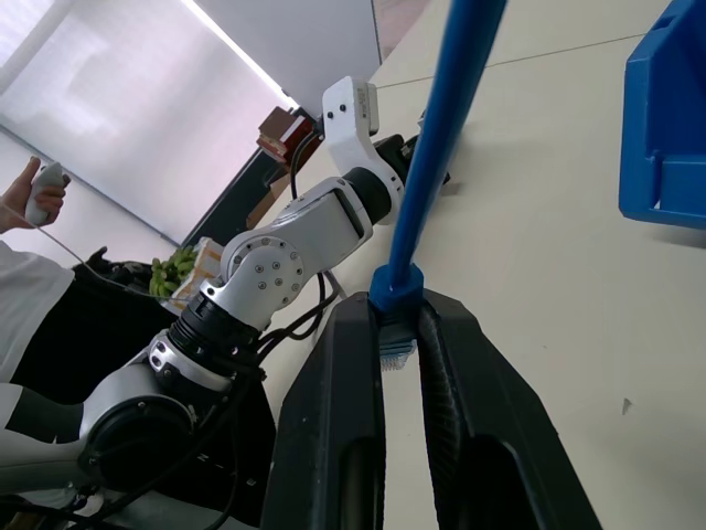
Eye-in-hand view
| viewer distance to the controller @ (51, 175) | 0.882 m |
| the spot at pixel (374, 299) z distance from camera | 0.089 m |
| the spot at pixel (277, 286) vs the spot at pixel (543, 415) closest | the spot at pixel (543, 415) |
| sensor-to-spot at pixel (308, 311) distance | 0.390 m |
